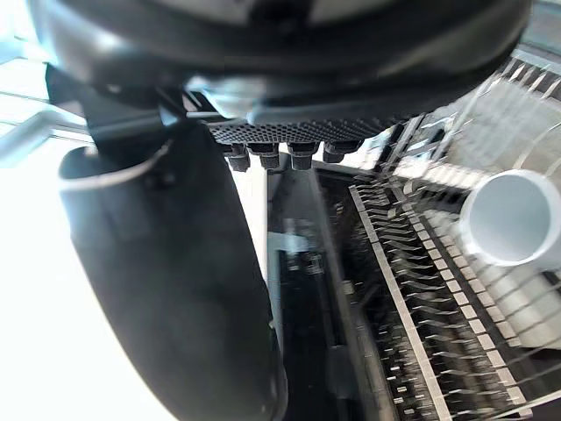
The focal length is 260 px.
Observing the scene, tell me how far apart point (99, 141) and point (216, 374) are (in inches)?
2.20

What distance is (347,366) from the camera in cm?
30.5

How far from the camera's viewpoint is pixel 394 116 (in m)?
0.061

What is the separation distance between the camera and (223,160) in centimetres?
6.4

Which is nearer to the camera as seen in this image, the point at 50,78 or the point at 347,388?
the point at 50,78

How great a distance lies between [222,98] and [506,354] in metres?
0.473

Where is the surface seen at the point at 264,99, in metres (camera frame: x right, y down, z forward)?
(-0.004, -0.022, 0.051)

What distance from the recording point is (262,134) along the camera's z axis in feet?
0.283

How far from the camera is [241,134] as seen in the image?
87 millimetres

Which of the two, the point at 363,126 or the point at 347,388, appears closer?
the point at 363,126

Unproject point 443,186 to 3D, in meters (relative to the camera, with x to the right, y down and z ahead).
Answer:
(0.440, -0.078, 0.730)

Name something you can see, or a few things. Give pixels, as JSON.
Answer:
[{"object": "cup", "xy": [513, 219]}]

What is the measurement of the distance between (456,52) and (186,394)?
88mm

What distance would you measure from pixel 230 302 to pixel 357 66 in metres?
0.056

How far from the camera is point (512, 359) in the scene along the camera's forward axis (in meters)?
0.343

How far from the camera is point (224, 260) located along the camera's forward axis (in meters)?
0.062

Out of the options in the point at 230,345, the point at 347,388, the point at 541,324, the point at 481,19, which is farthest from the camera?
the point at 541,324

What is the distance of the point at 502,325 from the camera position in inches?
15.16
